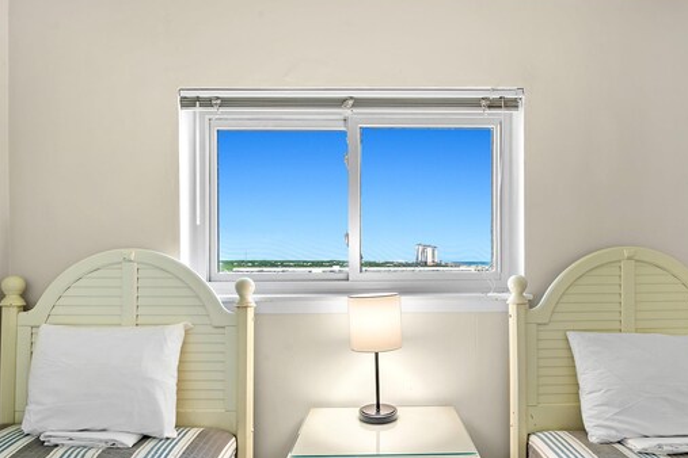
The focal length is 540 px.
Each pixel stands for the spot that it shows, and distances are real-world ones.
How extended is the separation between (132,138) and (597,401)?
207cm

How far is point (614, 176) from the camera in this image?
85.2 inches

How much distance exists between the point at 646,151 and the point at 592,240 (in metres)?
0.44

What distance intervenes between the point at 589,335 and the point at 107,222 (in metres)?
1.97

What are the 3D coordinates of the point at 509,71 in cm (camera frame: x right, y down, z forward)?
(69, -66, 220)

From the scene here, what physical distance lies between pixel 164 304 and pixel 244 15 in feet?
3.99

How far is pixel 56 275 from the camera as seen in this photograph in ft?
7.44

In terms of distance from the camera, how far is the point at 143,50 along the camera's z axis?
89.2 inches

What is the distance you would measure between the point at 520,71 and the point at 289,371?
1574 mm

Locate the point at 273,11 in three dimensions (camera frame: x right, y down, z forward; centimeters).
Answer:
(-29, -90, 224)

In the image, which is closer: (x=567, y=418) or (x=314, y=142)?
(x=567, y=418)

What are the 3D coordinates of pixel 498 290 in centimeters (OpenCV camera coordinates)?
(68, 27, 232)

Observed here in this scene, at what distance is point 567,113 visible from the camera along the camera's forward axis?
218 centimetres

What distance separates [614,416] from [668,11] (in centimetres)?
167

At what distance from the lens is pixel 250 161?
2.42 meters

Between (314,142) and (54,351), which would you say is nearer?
(54,351)

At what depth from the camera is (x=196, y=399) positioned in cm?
210

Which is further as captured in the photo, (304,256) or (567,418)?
(304,256)

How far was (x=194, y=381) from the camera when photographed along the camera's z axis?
2108 millimetres

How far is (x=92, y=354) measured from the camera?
199cm

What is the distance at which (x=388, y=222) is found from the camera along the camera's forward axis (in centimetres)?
238
